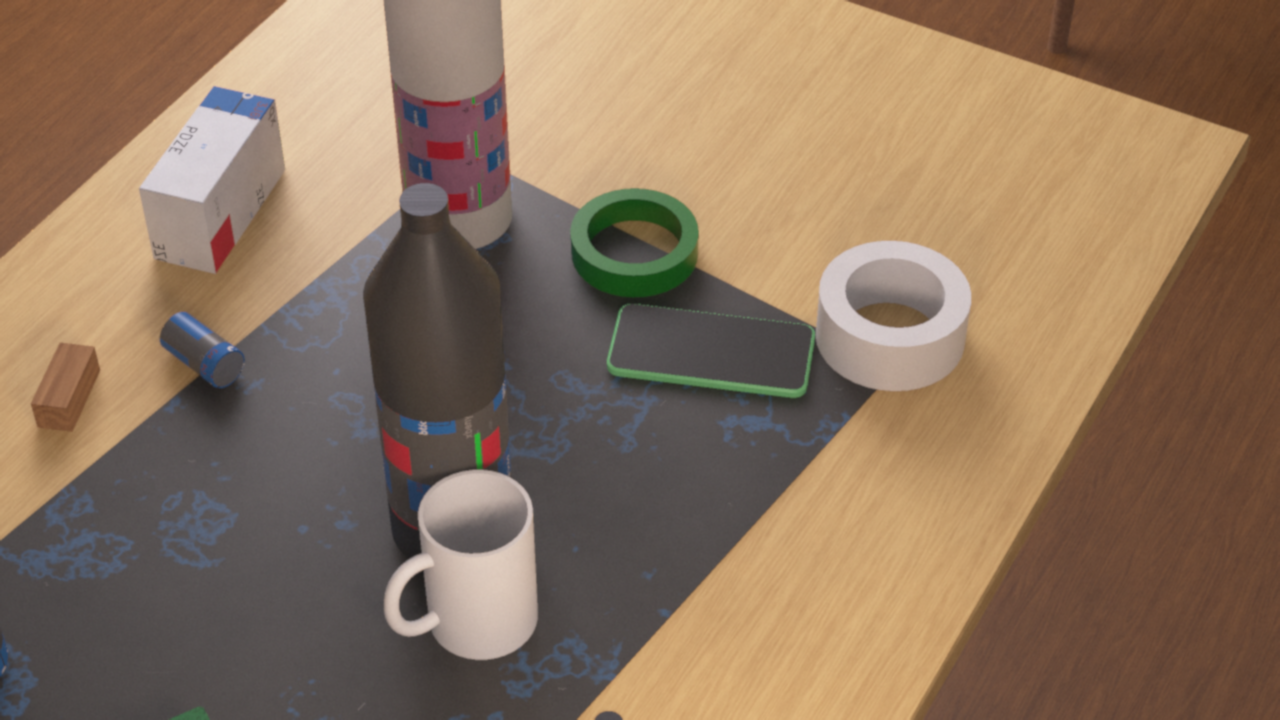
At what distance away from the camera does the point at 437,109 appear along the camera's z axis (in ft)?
5.59

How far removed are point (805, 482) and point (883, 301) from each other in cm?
19.9

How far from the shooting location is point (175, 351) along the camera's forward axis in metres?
1.70

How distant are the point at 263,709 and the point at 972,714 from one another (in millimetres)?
1132

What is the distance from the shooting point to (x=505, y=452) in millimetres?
1538

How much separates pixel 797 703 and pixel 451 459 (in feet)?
0.93

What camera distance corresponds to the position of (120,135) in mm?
3108

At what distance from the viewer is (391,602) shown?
4.826 feet

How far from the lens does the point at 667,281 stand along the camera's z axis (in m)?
1.77

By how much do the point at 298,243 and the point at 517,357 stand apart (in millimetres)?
223

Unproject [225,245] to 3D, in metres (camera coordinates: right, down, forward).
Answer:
(-0.331, -0.091, 1.796)

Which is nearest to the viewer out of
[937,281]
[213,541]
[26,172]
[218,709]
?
[218,709]

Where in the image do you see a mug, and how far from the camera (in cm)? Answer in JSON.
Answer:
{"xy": [473, 586], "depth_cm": 147.1}

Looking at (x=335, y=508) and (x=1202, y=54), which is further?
(x=1202, y=54)

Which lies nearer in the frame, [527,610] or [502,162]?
[527,610]

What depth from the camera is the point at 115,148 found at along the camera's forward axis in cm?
308.9

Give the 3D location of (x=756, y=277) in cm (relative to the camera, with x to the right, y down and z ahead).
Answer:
(9.3, -6.6, 179.0)

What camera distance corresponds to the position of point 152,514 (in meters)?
1.62
